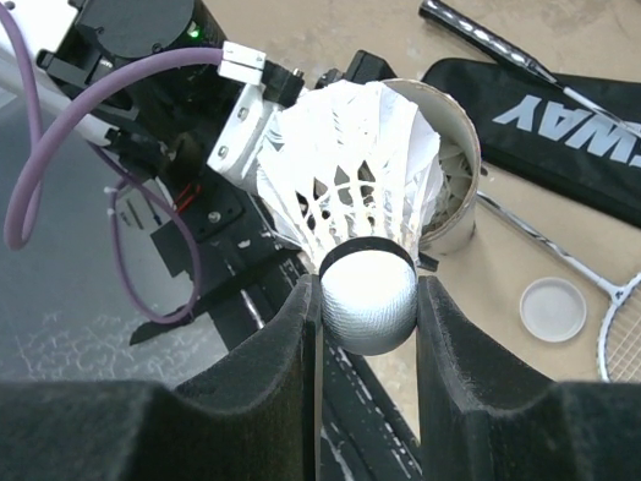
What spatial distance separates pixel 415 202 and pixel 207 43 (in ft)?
0.619

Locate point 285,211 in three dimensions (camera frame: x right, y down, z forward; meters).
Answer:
(-0.010, -0.009, 0.168)

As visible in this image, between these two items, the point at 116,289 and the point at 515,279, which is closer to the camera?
the point at 515,279

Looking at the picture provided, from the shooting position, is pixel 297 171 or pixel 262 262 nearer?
pixel 297 171

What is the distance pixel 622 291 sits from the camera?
19.95 inches

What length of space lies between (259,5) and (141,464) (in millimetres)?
769

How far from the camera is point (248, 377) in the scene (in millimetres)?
79

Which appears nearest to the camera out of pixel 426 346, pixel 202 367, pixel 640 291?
pixel 426 346

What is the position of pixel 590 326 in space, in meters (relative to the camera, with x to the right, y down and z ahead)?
(0.276, 0.088, 0.519)

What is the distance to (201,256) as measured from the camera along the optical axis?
2.133 feet

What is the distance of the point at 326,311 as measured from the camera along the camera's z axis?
129 millimetres

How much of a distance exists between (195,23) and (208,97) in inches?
1.96

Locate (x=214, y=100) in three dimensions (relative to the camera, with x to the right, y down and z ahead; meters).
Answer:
(-0.063, -0.084, 0.326)

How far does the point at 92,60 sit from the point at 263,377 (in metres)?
0.339

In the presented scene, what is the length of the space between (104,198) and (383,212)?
24.95 inches

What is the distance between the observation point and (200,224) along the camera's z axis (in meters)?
0.659

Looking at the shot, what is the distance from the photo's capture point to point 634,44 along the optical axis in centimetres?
57.3

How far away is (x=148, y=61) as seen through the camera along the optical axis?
0.771 feet

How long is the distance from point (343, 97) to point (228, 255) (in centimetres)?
49.3

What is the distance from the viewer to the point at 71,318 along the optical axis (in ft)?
2.226

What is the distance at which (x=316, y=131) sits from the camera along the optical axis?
0.165m

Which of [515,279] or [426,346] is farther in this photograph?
[515,279]

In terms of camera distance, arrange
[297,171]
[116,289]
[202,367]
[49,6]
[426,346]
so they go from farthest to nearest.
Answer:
[116,289] > [202,367] > [49,6] > [297,171] > [426,346]
